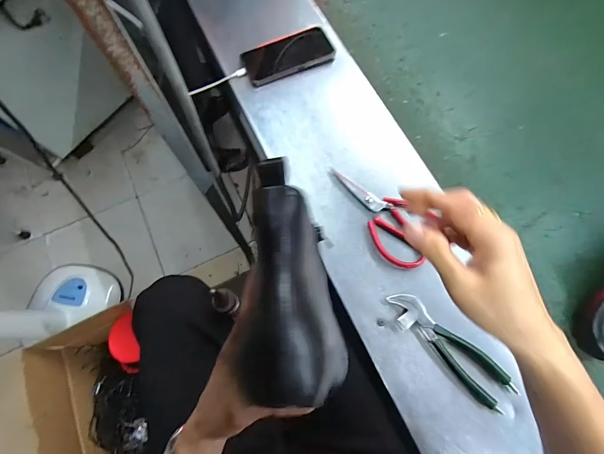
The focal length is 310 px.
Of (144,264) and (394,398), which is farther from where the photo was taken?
(144,264)

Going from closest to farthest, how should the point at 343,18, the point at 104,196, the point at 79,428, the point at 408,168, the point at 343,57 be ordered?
1. the point at 408,168
2. the point at 343,57
3. the point at 343,18
4. the point at 79,428
5. the point at 104,196

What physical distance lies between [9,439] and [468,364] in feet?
5.61

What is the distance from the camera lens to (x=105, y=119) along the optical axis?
4.423ft

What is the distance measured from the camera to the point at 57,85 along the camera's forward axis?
43.74 inches

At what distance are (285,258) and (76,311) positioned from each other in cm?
126.7

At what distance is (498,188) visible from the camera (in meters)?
0.53

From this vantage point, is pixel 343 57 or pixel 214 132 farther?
pixel 214 132

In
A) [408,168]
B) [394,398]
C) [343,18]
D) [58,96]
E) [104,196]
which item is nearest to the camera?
[394,398]

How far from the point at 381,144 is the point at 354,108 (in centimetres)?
8.9

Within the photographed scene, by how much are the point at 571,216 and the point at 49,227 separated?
172.0cm

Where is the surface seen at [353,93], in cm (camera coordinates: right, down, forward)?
(9.5, -24.3, 56.9)

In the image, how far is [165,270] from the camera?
50.42 inches

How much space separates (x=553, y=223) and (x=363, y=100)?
0.39 metres

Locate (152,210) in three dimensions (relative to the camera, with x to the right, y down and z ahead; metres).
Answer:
(-0.631, -0.068, 1.309)

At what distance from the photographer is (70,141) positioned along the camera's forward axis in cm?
128.9

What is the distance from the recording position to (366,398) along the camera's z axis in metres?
0.41

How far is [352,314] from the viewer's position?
0.45m

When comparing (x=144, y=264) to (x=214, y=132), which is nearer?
(x=144, y=264)

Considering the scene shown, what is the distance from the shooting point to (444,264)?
0.24 meters

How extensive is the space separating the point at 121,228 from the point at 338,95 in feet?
3.60

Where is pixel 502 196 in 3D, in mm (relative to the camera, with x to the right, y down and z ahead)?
(340, -52, 526)

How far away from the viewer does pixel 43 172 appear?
4.320 feet
